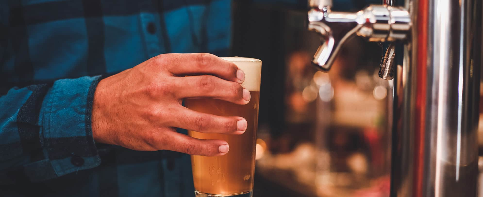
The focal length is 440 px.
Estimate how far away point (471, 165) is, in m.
0.35
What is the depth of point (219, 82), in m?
0.39
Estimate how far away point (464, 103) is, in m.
0.34
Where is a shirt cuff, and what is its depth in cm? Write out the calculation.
Pixel: (70, 125)
Edges: (69, 173), (72, 79)
Span in pixels = √((72 − 69)² + (173 − 79)²) = 94 px
Actual span ≈ 10.5 cm
Distance = focal length × actual span / span in pixels = 440 × 10.5 / 94 = 49.1 cm
